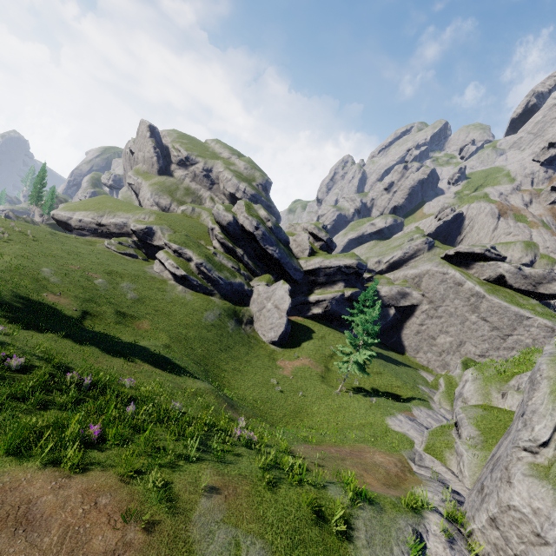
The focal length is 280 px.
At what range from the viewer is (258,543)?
24.7 feet

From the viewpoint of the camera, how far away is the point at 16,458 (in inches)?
294

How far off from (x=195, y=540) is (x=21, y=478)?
4552mm

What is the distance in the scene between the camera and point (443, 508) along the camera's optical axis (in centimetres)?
1100

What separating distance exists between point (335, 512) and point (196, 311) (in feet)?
94.8

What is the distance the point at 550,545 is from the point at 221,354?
27.5m

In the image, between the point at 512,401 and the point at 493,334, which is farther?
the point at 493,334

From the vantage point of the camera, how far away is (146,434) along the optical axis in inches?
404

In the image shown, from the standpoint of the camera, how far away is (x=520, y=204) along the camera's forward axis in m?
73.6

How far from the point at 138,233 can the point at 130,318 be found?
22.7 metres

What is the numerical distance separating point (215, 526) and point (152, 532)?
166 cm

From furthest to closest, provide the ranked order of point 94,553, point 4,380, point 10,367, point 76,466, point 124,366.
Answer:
1. point 124,366
2. point 10,367
3. point 4,380
4. point 76,466
5. point 94,553

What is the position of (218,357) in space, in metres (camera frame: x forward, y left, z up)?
(30.64, 6.56, -8.76)

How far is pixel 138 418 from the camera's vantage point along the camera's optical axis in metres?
12.4

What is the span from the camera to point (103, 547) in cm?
603

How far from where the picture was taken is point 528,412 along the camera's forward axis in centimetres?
1071

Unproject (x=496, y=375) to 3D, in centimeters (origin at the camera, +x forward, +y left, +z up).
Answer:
(2362, -1857, -831)

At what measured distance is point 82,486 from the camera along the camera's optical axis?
23.2ft

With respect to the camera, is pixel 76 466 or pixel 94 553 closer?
pixel 94 553

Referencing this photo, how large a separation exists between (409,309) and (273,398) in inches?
1479

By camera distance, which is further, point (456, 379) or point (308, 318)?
point (308, 318)

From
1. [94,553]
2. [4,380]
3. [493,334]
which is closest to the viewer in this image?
[94,553]

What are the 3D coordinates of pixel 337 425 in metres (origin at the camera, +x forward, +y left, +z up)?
(23.95, -5.13, -12.69)
